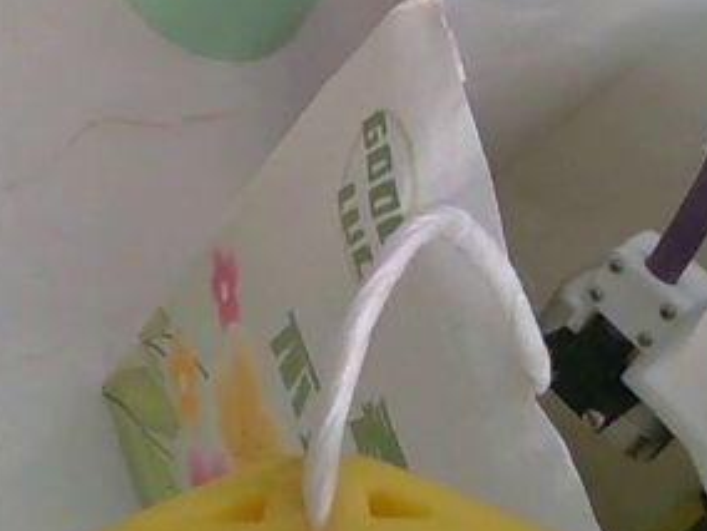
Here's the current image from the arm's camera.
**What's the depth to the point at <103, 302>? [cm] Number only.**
39.8

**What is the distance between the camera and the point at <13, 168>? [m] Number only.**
0.401

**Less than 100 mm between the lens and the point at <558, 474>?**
No

